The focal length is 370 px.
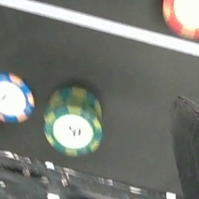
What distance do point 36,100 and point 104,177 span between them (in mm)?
90

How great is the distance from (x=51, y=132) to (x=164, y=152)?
9.4cm

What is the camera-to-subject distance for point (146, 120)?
27.9cm

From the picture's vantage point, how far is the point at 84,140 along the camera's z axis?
0.848 feet

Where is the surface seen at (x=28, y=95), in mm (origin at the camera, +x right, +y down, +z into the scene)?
(-53, -3, 270)

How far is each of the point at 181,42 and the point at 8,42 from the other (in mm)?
118

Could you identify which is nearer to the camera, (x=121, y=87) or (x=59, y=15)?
(x=59, y=15)

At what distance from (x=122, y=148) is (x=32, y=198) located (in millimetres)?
105

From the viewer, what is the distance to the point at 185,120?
0.13 metres

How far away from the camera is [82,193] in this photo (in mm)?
336

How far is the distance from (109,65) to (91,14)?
0.04 metres

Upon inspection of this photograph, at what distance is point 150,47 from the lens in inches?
9.67

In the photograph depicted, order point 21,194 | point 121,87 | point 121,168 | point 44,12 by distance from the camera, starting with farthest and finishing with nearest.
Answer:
point 21,194 > point 121,168 > point 121,87 > point 44,12

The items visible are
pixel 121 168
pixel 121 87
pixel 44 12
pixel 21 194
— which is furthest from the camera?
pixel 21 194

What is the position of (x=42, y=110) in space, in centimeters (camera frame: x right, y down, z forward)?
(-4.4, 0.8, 28.1)

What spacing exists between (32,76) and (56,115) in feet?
0.12

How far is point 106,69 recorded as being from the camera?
0.26 metres

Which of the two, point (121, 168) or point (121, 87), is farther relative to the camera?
point (121, 168)

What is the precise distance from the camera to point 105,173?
312 mm

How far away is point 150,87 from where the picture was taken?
0.26 meters

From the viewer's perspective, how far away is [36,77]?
10.40 inches

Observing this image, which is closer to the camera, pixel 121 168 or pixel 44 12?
pixel 44 12

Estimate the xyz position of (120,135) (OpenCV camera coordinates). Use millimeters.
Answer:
(16, 27, 289)
